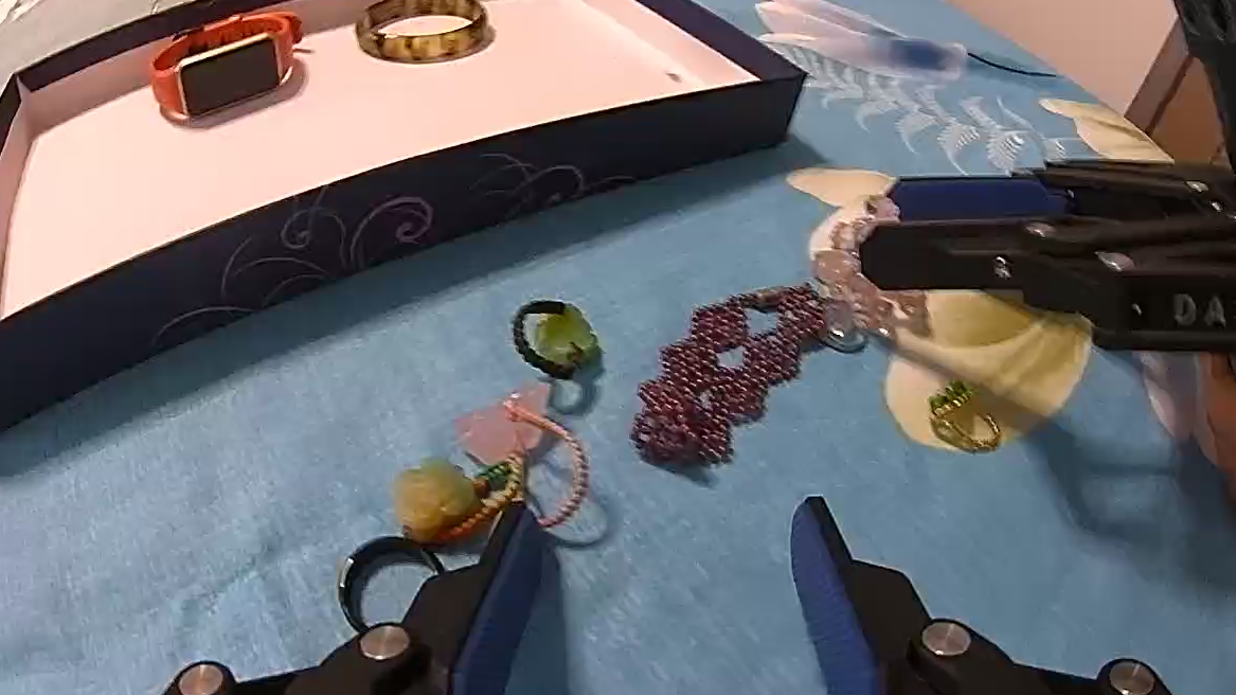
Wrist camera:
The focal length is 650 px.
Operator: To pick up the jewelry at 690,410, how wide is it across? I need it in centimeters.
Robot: 2.6 cm
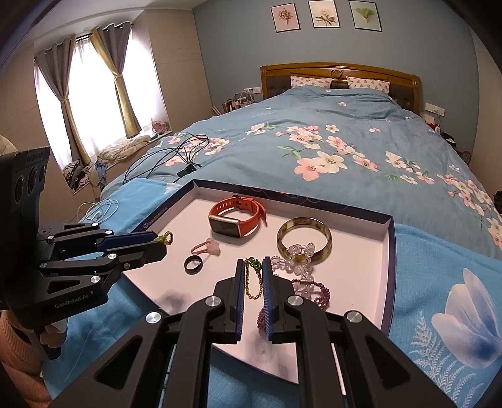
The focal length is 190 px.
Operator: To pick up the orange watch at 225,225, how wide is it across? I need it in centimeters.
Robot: 7.0 cm
